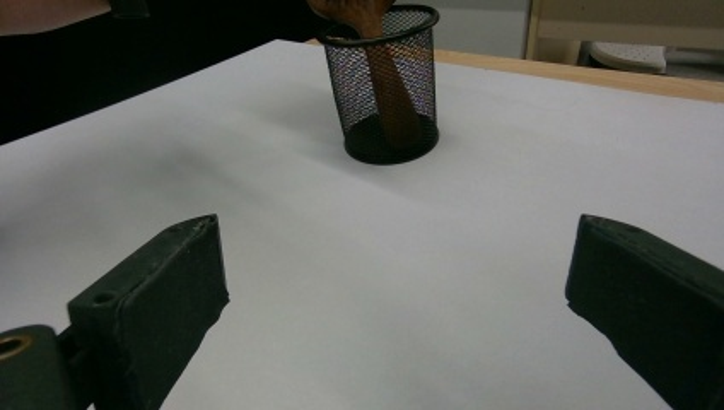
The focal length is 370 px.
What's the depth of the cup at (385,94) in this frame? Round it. It's roughly 0.27m from the lens.
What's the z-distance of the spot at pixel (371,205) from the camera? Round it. Close to 0.26m.
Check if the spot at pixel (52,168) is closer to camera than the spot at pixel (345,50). no
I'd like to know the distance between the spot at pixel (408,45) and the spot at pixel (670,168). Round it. roughly 0.19m
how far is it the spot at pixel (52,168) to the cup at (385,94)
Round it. Just about 0.36m.
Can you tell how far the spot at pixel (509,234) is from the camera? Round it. Somewhere near 0.22m.
